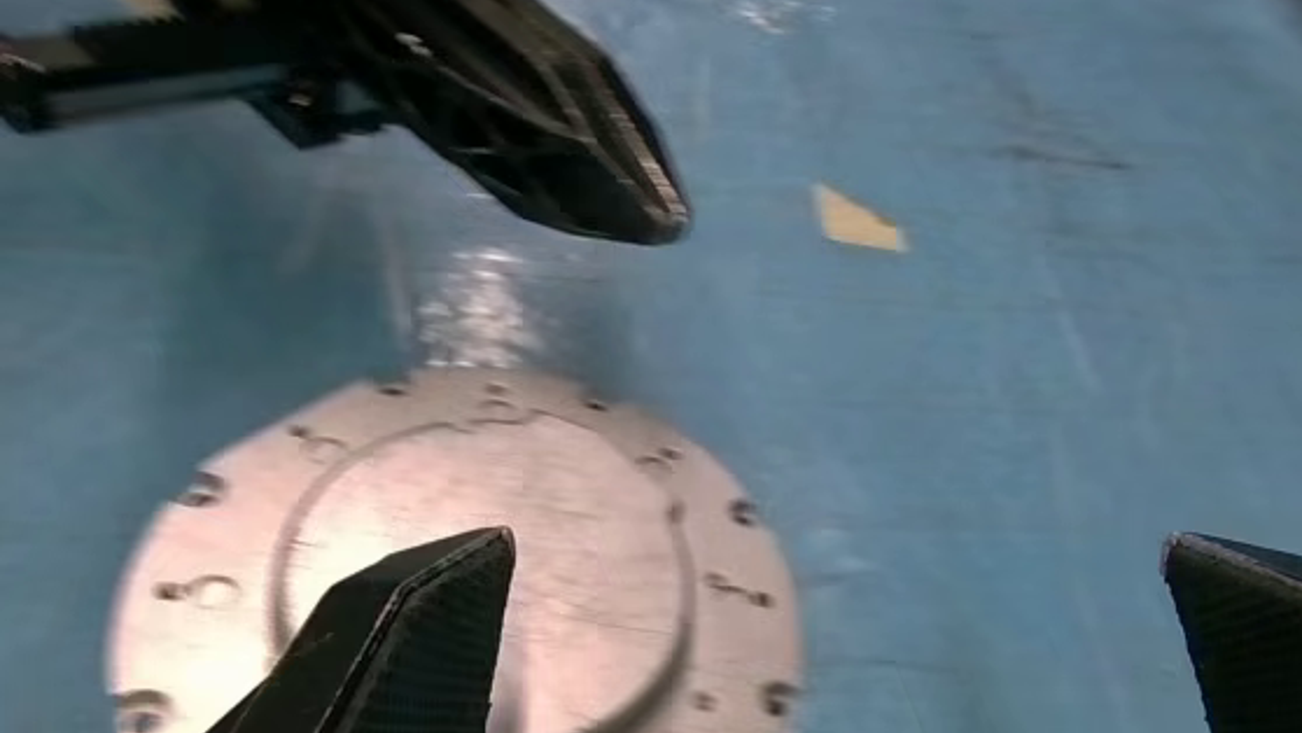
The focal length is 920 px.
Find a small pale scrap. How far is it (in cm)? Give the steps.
Position in the image: (848, 222)
Edge pixels: (817, 207), (907, 252)
Size in the image = √((907 − 817)² + (252 − 207)²) = 101 px
Actual size ≈ 3.2 cm
Depth = focal length × actual size ÷ size in the image = 920 × 3.2 ÷ 101 = 29.1 cm
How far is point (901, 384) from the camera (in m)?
0.250
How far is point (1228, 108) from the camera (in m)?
0.409
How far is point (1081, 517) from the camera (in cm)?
23.2
